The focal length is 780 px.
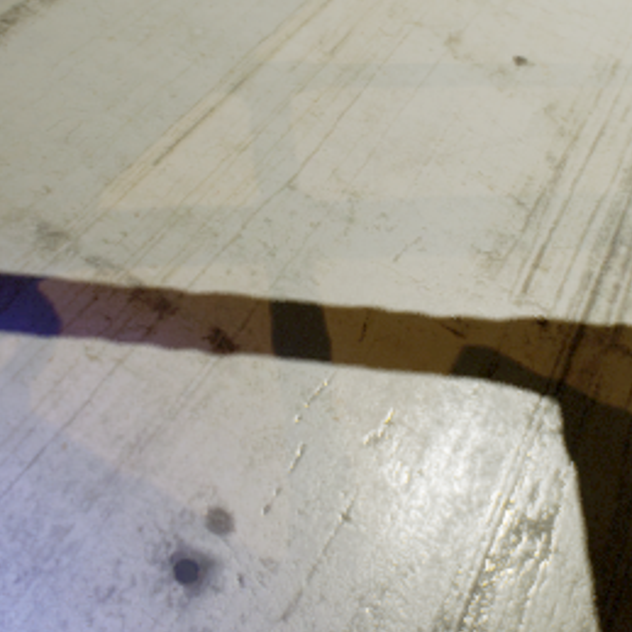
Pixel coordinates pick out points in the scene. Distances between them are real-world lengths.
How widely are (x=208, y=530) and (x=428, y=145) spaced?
1.27 m

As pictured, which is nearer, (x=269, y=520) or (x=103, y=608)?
(x=103, y=608)

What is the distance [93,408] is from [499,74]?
1.69m

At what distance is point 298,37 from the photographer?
2525 millimetres

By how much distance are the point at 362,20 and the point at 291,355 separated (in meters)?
1.34

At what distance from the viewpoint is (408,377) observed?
1.94m

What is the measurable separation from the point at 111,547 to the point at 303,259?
804mm

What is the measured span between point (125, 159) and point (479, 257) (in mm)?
1023

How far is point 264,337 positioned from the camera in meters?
1.94

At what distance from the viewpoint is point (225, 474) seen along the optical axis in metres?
1.77

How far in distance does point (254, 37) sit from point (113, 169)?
722 mm

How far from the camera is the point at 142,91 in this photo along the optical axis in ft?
7.55

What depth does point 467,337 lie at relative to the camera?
2020mm

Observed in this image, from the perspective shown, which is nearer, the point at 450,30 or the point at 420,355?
the point at 420,355

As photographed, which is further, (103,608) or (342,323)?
(342,323)

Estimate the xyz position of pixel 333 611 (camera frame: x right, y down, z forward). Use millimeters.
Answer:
(38, 554, 1670)

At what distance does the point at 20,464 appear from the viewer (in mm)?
1727

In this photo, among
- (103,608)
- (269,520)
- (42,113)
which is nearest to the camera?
(103,608)

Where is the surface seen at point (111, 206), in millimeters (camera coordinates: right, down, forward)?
(-542, -303, 2077)

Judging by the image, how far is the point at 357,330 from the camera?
1.99m

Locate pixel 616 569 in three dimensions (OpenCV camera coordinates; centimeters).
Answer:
(64, 52, 178)

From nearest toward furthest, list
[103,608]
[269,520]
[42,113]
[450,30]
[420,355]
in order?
[103,608] < [269,520] < [420,355] < [42,113] < [450,30]

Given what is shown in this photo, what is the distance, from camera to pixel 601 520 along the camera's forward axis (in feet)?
6.00
